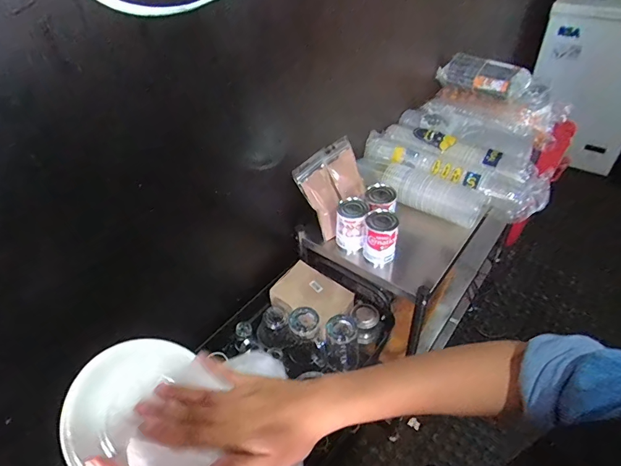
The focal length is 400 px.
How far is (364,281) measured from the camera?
0.916 m

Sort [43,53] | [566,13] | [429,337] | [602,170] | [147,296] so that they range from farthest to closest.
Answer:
[602,170], [566,13], [429,337], [147,296], [43,53]

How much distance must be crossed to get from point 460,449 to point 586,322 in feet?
4.642

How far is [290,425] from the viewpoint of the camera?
1.159 ft

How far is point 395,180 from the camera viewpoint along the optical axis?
101.9 centimetres

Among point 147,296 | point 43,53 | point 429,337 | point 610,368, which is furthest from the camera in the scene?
point 429,337

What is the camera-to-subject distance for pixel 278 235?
0.964 meters

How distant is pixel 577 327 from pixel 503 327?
302 millimetres

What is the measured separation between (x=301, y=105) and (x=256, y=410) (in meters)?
0.771

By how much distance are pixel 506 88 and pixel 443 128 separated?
25.3 cm

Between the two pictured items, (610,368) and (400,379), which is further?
(400,379)

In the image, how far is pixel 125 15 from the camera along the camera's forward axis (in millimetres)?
465

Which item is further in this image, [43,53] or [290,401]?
[43,53]

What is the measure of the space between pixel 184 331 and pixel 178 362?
0.468 metres

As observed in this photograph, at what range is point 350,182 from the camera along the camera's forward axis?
3.319ft

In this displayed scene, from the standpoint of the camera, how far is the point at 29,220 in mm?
498

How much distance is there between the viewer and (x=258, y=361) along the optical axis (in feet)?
1.338

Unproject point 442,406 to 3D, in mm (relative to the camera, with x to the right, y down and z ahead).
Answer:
(125, 165, 379)

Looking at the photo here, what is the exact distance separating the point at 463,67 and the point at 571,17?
1.041m

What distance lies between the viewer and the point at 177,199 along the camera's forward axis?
2.538 feet

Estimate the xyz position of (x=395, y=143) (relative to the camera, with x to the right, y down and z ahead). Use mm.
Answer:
(238, -252, 1118)

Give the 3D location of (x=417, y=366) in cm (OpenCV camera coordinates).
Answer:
(10.6, 13.2, 39.6)

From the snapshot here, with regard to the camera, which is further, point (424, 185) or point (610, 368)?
point (424, 185)
